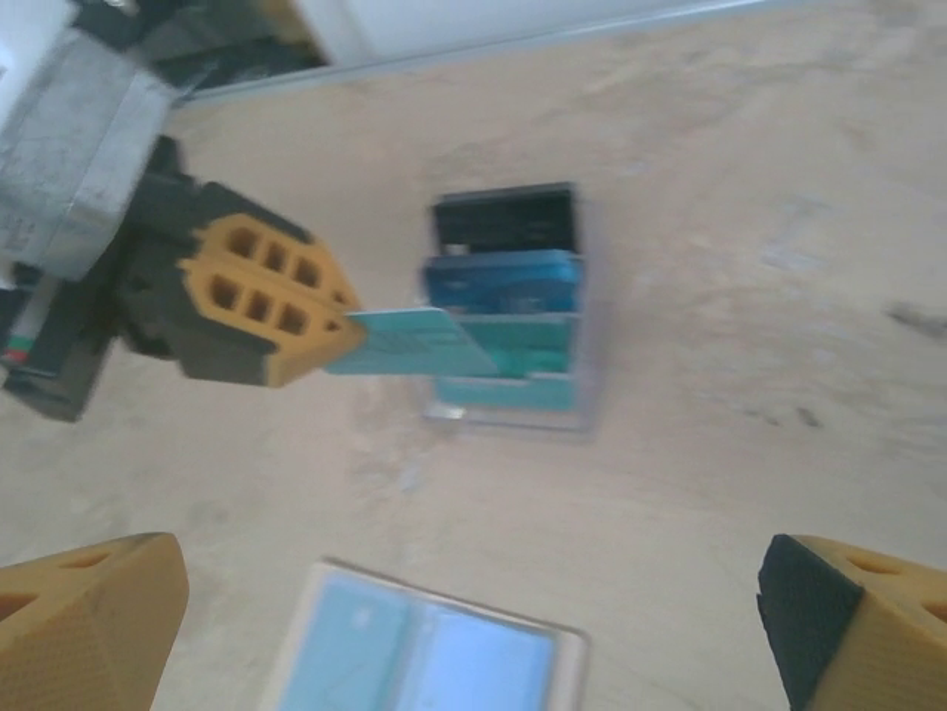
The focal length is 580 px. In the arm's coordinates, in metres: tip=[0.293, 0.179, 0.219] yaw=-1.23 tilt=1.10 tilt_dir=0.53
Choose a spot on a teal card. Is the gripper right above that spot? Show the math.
Teal card: pixel (412, 341)
Spot straight below the gripper: (647, 676)
Error right in the picture ≈ -0.054 m
Error up in the picture ≈ 0.105 m
Picture right, in the arm's axes = (cos(yaw), sin(yaw)) = (cos(-1.23), sin(-1.23)) = (0.334, -0.942)
Picture up, in the arm's axes = (-sin(yaw), cos(yaw)) = (0.942, 0.334)
Move = error right * picture right + error up * picture up = -0.054 * (0.334, -0.942) + 0.105 * (0.942, 0.334) = (0.081, 0.086) m
Target = tip + move = (0.293, 0.179) + (0.081, 0.086) = (0.374, 0.265) m
Length of the move = sqrt(0.081^2 + 0.086^2) = 0.118 m
Lined up (within 0.02 m)? 0.118 >= 0.02, so no
